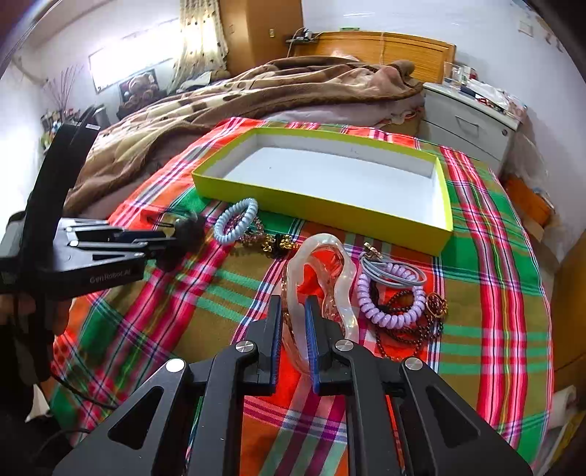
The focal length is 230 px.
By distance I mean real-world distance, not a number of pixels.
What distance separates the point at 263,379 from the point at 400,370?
0.159ft

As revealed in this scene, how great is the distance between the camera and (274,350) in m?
0.079

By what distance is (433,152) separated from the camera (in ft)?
1.002

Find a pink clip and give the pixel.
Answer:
(330, 267)

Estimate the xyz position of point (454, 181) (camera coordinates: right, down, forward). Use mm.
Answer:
(234, -93, 253)

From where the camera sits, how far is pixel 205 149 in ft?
1.139

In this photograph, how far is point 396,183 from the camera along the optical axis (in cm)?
24.8

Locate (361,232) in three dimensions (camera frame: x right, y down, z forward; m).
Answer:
(0.063, -0.012, 0.196)

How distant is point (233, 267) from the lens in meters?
0.187

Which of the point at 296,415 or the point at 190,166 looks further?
the point at 190,166

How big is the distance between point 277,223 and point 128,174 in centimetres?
47.8

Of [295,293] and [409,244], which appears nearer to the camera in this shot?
[295,293]

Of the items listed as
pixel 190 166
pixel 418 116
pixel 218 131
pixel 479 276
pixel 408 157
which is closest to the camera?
pixel 479 276

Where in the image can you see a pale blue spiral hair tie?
(234, 220)

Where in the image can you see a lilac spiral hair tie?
[390, 302]

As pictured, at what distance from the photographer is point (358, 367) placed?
0.066 metres

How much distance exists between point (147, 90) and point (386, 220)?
7.901ft

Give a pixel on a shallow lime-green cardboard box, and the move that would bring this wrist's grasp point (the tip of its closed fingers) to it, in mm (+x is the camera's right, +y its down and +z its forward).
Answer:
[315,211], offset (20, -68, 71)

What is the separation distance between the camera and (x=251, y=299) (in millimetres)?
166

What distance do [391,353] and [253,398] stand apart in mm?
95

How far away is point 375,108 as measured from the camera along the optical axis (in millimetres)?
608
